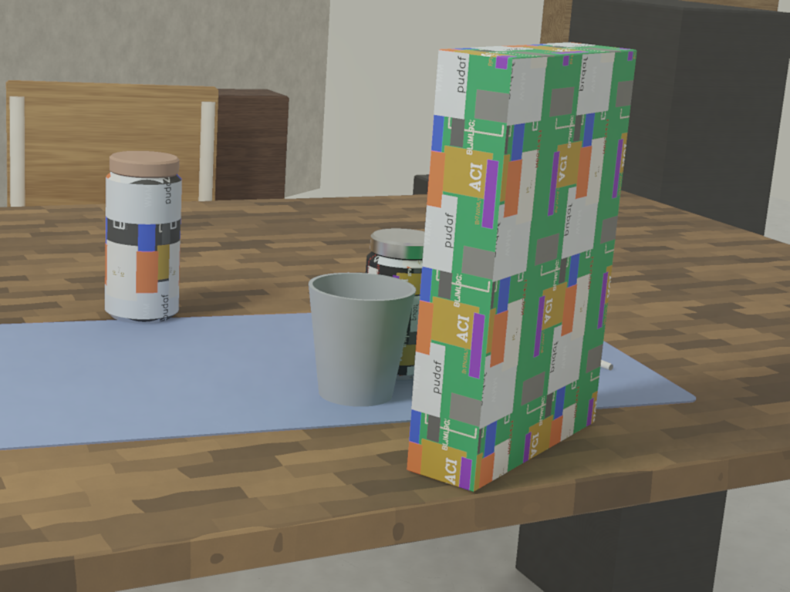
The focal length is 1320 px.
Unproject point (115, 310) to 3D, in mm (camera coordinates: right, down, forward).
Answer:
(-258, 13, 1216)

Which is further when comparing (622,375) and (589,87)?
(622,375)

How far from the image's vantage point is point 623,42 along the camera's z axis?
7.119ft

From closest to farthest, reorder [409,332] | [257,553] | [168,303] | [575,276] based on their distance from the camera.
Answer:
1. [257,553]
2. [575,276]
3. [409,332]
4. [168,303]

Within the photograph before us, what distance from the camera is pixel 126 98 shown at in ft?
8.755

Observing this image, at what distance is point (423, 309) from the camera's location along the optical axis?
0.891 meters

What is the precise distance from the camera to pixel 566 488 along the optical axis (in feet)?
3.051

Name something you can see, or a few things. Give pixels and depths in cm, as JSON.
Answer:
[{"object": "box", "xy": [516, 253], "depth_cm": 87.6}]

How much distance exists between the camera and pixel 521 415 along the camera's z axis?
93.3 cm

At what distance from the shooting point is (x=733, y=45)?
2.098 metres

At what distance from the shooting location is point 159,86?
8.811ft

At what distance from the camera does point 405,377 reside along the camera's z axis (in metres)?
1.111

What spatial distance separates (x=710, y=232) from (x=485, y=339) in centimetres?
103.1

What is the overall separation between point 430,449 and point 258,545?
14.7 cm

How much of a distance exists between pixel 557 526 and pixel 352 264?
3.583 ft

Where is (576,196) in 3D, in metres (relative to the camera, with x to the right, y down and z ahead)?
(0.129, -0.070, 0.934)

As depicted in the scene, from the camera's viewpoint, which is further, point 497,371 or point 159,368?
point 159,368

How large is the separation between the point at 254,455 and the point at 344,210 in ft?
2.928
